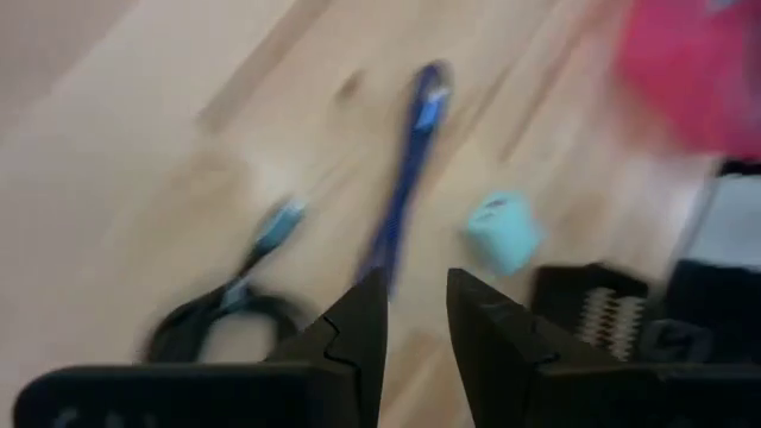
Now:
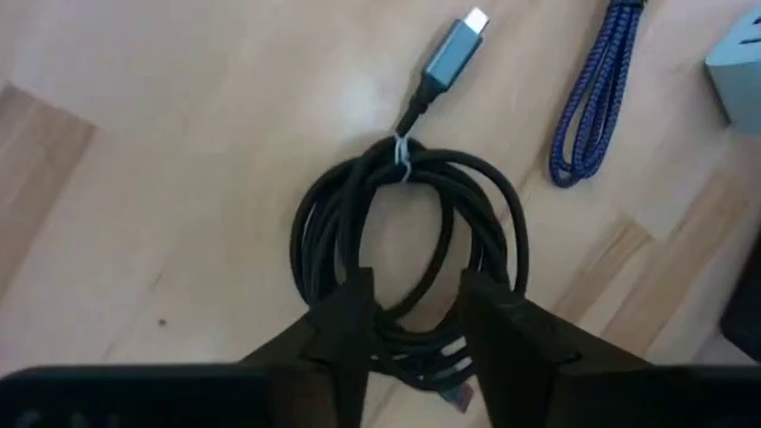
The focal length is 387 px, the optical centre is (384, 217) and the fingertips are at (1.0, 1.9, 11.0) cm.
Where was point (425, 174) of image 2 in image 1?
[259, 304]
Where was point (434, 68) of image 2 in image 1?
[261, 240]
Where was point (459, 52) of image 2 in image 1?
[282, 227]
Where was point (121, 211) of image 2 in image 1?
out of view
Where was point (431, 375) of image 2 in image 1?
out of view
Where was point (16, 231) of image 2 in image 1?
out of view
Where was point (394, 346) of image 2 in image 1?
out of view
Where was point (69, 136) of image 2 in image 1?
out of view
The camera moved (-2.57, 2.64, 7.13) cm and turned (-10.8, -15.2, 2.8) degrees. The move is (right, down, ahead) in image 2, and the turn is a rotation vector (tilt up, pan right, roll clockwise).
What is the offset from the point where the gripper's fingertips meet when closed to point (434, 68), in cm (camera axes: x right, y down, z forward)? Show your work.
In image 1: (261, 240)
Lens distortion: small
Corrected for the turn = (261, 240) rotated by (10.8, 15.2, -2.8) degrees = (367, 170)
Disparity in y = 170 - 68 = 102 px
Pixels from centre = 170 - 217 = -47 px
Depth = (focal length * move down - pixels from centre * move ahead) / disparity = (387 * 2.64 - (-47) * 7.13) / 102 = (1021.68 - (-335.11)) / 102 = 1356.79 / 102 = 13.3 cm
Right of the camera = (x - centre x) * depth / focal length = (434 - 384) * 13.3 / 387 = 1.7 cm
Down from the camera = (y - centre y) * depth / focal length = (68 - 217) * 13.3 / 387 = -5.1 cm
Offset = (right, down, depth) - fingertips = (1.7, -5.1, 13.3) - (1.0, 1.9, 11.0) = (0.7, -7.0, 2.3) cm
Between the fingers? no
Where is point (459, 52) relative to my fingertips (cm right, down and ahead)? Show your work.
In image 1: (282, 227)
Lens distortion: small
Corrected for the turn = (282, 227) rotated by (10.8, 15.2, -2.8) degrees = (385, 156)
Disparity in y = 156 - 52 = 104 px
Pixels from centre = 156 - 217 = -61 px
Depth = (focal length * move down - pixels from centre * move ahead) / disparity = (387 * 2.64 - (-61) * 7.13) / 104 = (1021.68 - (-434.93)) / 104 = 1456.61 / 104 = 14.0 cm
Right of the camera = (x - centre x) * depth / focal length = (459 - 384) * 14.0 / 387 = 2.7 cm
Down from the camera = (y - centre y) * depth / focal length = (52 - 217) * 14.0 / 387 = -6.0 cm
Offset = (right, down, depth) - fingertips = (2.7, -6.0, 14.0) - (1.0, 1.9, 11.0) = (1.7, -7.9, 3.0) cm
Between the fingers? no
